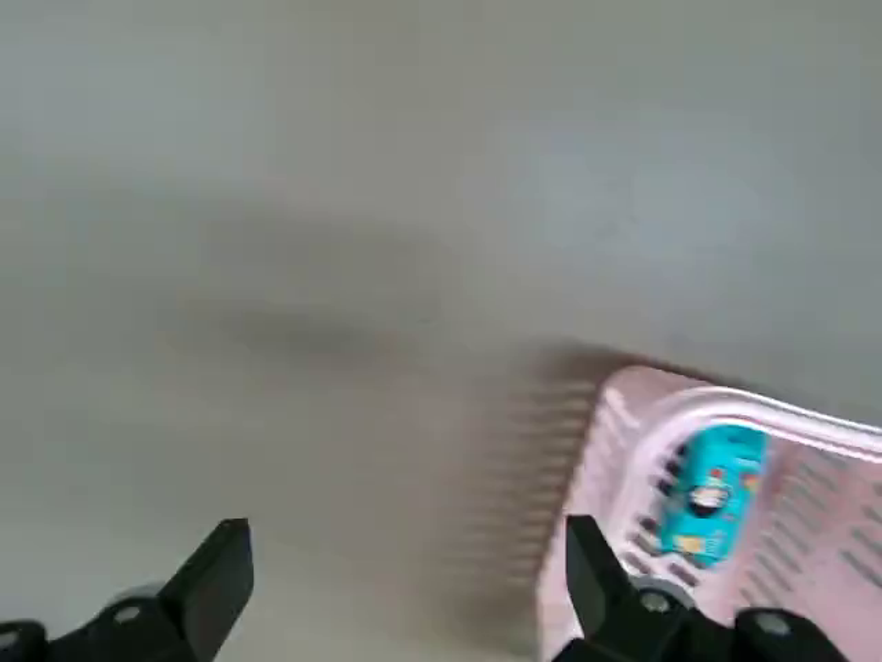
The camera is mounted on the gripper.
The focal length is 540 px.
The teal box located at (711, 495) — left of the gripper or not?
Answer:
no
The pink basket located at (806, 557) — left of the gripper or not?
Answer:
no
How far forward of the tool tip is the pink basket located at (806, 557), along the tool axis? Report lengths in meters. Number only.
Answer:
0.214
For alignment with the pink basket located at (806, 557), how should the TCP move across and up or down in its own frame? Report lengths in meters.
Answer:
right: 0.271, down: 0.133
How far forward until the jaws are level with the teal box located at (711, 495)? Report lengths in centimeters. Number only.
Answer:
23.8
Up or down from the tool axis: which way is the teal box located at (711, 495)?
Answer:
down
